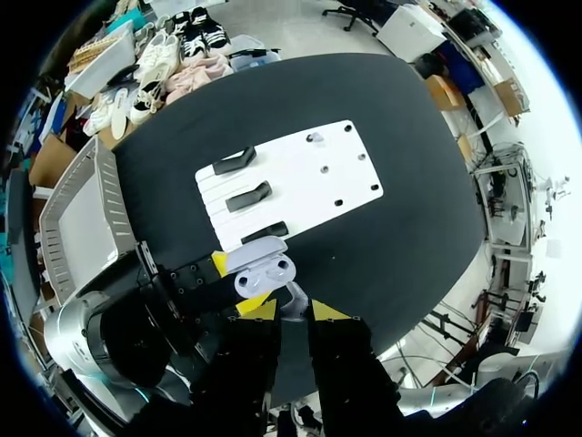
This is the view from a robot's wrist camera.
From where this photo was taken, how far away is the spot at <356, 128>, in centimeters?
Estimated at 32.8 centimeters.

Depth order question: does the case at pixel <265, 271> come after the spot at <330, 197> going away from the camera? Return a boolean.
False

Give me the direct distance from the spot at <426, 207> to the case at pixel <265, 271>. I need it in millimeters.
I'd say 397 millimeters.

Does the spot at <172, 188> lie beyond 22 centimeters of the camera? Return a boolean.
True

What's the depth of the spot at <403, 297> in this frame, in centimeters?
That's 35.9 centimeters.

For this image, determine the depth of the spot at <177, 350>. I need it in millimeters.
125 millimeters from the camera.

